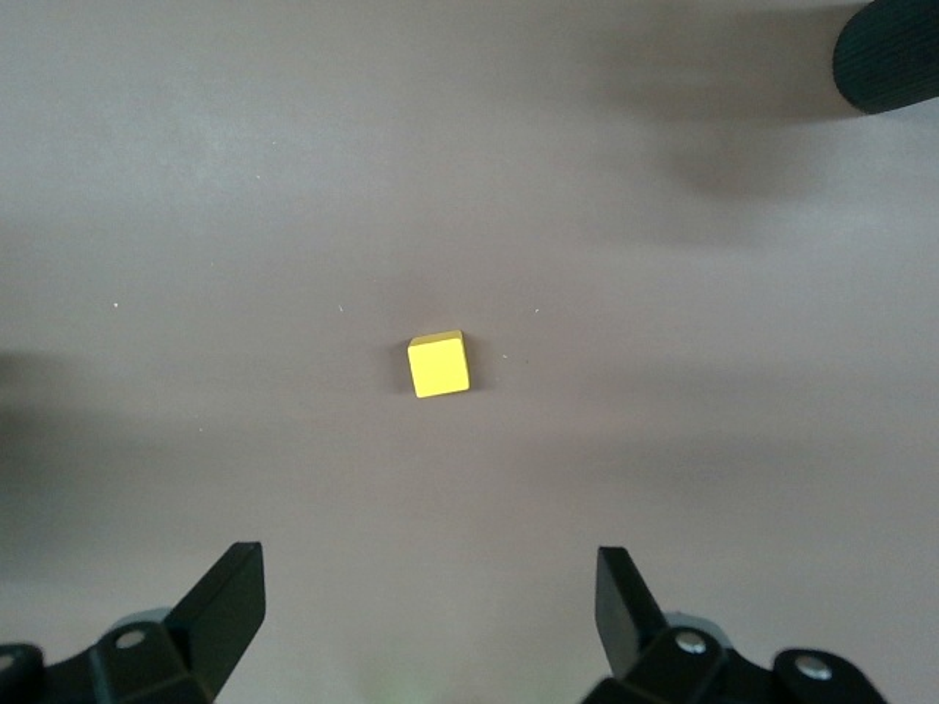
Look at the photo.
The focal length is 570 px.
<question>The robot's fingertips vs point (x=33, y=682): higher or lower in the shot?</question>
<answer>higher</answer>
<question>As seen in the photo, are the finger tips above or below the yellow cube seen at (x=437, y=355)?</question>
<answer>below</answer>
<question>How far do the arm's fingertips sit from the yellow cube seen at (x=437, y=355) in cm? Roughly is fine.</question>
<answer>36</answer>
